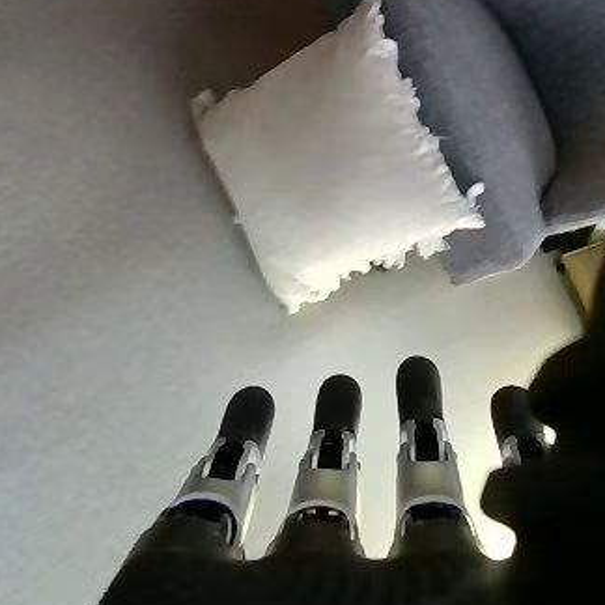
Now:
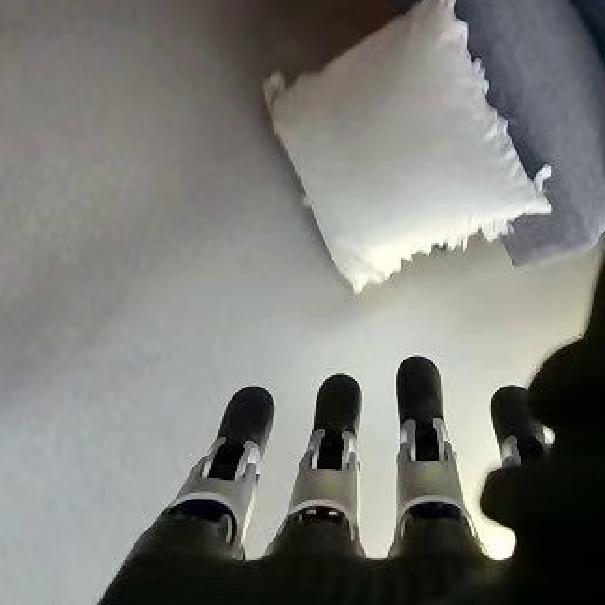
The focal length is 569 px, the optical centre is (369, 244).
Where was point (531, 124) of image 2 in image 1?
[462, 141]
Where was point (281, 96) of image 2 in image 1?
[209, 112]
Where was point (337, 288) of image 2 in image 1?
[269, 308]
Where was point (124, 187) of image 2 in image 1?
[33, 203]
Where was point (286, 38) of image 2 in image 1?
[218, 56]
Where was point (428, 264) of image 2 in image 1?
[367, 282]
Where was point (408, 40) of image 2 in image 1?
[336, 55]
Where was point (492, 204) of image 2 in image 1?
[426, 220]
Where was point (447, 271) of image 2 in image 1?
[386, 289]
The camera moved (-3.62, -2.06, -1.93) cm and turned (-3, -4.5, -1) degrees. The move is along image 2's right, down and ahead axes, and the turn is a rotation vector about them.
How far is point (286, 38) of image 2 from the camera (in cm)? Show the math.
Match in image 1: (218, 56)
Lens distortion: small
Corrected for the turn = (218, 56) rotated by (3, 4.5, 1) degrees = (266, 24)
Shift in x = 266 - 286 = -20 px
Pixels from centre = 266 - 369 = -103 px
Depth = (focal length · move right - pixels from centre · move ahead) / shift = (569 · (-3.62) - (-103) · (-1.93)) / (-20) = (-2059.78 - 198.79) / (-20) = -2258.57 / (-20) = 112.9 cm
